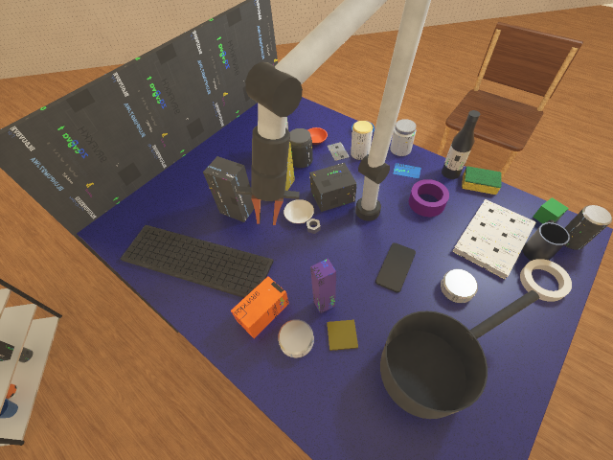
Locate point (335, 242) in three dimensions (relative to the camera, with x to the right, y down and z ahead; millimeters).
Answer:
(86, 38, 1006)

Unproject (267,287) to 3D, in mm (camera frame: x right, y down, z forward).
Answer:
(-97, 145, 852)

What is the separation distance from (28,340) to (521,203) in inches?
93.80

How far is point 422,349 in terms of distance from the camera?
0.813 m

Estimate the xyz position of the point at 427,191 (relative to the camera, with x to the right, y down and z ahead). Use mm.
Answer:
(385, -123, 1085)

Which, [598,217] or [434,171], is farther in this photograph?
[434,171]

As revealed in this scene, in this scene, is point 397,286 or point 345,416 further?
point 397,286

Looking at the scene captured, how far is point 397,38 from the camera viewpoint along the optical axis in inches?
26.45

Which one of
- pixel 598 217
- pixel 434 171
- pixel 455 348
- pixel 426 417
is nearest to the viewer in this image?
pixel 426 417

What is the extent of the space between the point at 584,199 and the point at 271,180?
2.433m

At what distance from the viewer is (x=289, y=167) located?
1.088 meters

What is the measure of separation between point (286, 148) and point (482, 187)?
0.775 m

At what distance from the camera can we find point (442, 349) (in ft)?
2.658

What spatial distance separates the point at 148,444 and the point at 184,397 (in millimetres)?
225

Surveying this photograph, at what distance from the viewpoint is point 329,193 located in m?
1.018

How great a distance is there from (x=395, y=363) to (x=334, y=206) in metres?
0.491

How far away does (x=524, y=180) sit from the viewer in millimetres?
2301

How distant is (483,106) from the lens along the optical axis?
2053mm

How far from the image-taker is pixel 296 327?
829 mm

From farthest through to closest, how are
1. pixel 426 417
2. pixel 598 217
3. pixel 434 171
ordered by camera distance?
1. pixel 434 171
2. pixel 598 217
3. pixel 426 417

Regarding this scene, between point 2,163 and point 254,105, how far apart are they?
2.839 feet

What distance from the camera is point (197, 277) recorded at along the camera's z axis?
3.111 ft

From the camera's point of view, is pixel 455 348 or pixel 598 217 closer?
pixel 455 348
